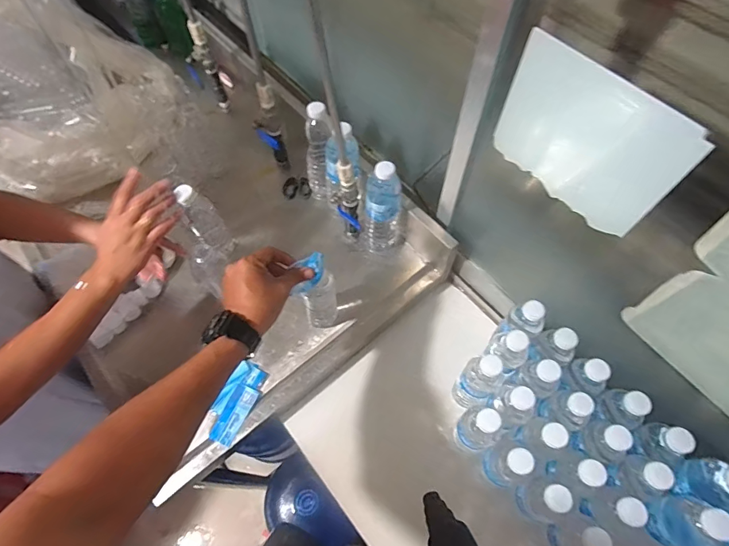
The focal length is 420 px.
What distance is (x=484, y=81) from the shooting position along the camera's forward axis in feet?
1.691

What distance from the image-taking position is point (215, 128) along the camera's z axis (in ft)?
3.332

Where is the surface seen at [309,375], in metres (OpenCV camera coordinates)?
(-0.097, 0.180, 0.737)

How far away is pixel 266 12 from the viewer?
98.2 centimetres

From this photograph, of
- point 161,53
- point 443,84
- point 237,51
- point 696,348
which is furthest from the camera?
point 161,53

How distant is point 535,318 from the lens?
0.641 m

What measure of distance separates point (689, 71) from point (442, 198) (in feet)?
1.255

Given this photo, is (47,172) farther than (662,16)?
Yes

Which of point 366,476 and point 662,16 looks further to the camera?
point 366,476

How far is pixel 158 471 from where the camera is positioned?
421 mm

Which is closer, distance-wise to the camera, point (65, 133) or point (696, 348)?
point (696, 348)

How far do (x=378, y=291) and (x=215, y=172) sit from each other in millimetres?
497

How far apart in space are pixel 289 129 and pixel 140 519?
1.380 m

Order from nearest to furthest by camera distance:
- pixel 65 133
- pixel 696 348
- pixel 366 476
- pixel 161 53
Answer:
pixel 696 348, pixel 366 476, pixel 65 133, pixel 161 53

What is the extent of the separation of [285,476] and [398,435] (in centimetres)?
54.7

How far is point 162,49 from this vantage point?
115.6cm

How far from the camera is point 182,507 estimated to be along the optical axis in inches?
56.00

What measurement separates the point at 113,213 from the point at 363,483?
582 mm

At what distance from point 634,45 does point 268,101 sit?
24.19 inches

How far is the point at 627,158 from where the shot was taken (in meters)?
0.445

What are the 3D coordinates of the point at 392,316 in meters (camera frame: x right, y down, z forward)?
(0.054, 0.082, 0.799)

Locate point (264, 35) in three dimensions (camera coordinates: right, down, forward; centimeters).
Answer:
(-24.3, -58.1, 102.6)

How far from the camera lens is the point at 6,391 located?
0.557 m
